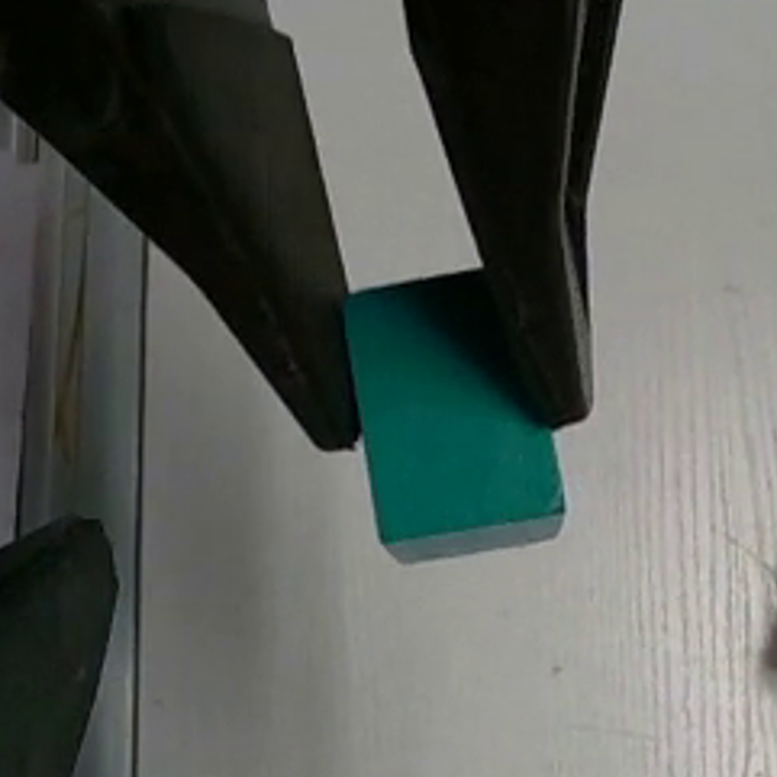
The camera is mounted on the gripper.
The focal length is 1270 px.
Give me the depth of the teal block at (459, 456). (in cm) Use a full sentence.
The z-distance from the camera to the teal block at (459, 456) is 17.1 cm.
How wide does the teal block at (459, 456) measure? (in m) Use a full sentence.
From the image, the width of the teal block at (459, 456) is estimated at 0.022 m.
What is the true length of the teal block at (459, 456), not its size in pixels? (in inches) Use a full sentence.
At full length, the teal block at (459, 456) measures close to 1.5 in.
